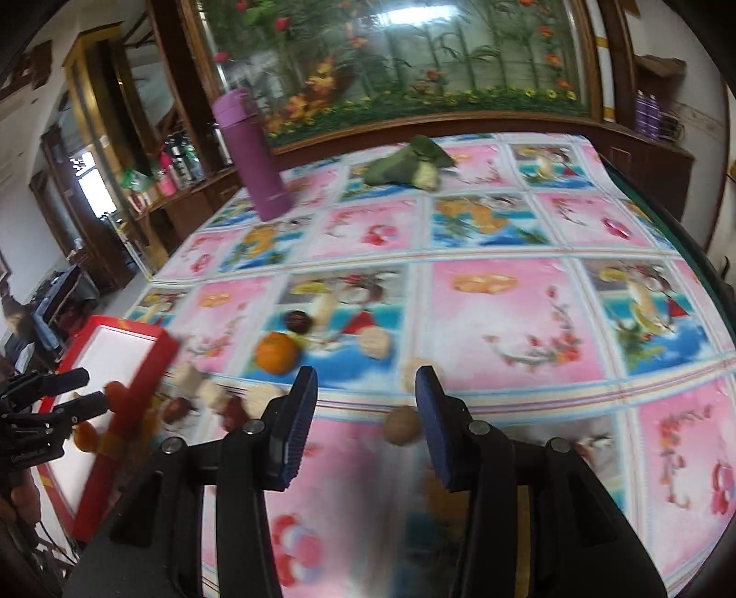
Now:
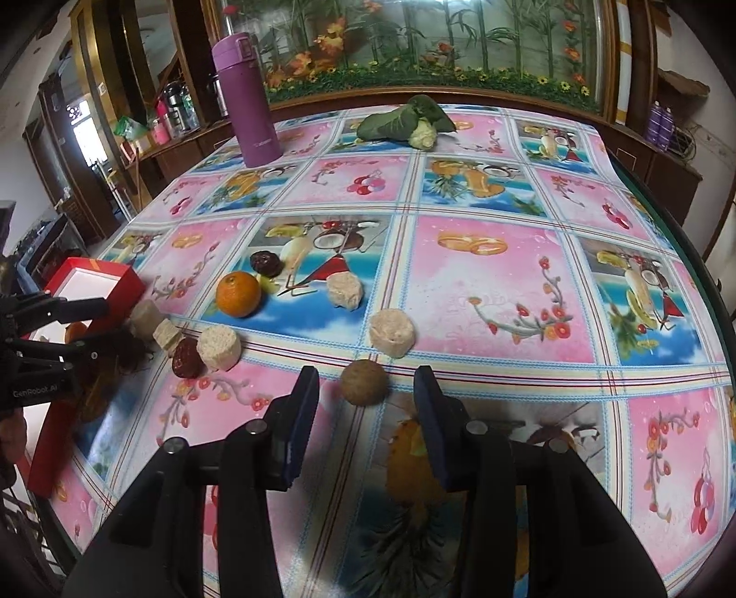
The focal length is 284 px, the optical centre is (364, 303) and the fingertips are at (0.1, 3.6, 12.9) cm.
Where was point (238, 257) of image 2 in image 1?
[268, 316]
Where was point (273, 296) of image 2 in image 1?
[308, 352]
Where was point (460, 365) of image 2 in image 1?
[485, 399]
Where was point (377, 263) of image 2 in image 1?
[400, 314]
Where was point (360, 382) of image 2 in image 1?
[399, 425]
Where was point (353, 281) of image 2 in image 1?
[381, 333]
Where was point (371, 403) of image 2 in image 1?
[409, 442]
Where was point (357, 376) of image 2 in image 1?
[395, 420]
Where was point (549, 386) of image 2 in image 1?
[564, 406]
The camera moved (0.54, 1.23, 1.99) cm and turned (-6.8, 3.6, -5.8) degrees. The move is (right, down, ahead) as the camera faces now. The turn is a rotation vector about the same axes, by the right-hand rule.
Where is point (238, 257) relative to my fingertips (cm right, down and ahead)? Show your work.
Match in image 1: (268, 316)
Lens distortion: too large to triangulate
Depth by eye ≈ 23.0 cm
Right of the camera ≈ -11.1 cm
Down from the camera ≈ -4.0 cm
From the fingertips = (right, down, depth) − fingertips = (-11.1, -4.0, 23.0) − (0.1, 3.6, 12.9) = (-11.2, -7.6, 10.1) cm
Would closing now pinch that exact spot? no
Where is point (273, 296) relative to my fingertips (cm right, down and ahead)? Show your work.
Match in image 1: (308, 352)
Lens distortion: too large to triangulate
Depth by eye ≈ 19.1 cm
Right of the camera ≈ -6.4 cm
Down from the camera ≈ -0.5 cm
From the fingertips = (right, down, depth) − fingertips = (-6.4, -0.5, 19.1) − (0.1, 3.6, 12.9) = (-6.5, -4.1, 6.2) cm
Would closing now pinch that exact spot? no
